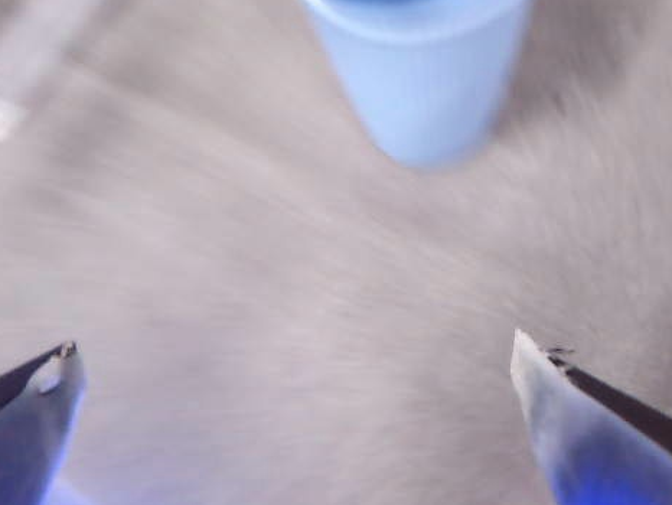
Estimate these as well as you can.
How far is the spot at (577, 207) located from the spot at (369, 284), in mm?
92mm
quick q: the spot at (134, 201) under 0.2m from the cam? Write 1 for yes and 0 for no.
0
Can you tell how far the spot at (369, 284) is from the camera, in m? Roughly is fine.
0.28m
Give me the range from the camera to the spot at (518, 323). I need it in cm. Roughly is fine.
26cm
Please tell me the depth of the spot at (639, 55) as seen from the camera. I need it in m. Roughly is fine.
0.29m
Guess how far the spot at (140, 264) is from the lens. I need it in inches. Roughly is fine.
12in
